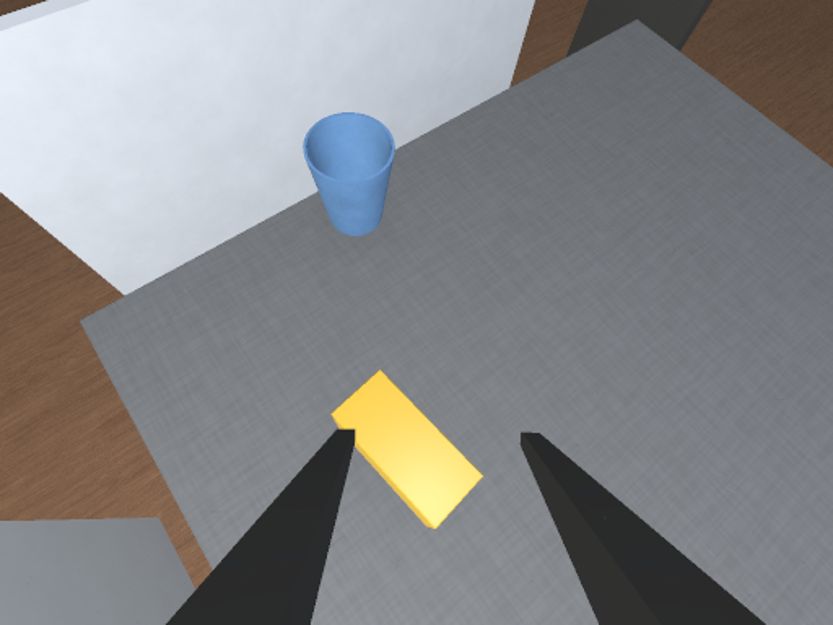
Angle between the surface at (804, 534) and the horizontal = 0 degrees
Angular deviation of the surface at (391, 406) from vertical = 90 degrees
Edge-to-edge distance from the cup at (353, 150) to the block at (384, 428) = 17.3 cm
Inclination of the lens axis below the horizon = 66 degrees
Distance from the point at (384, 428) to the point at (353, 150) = 29.9 cm
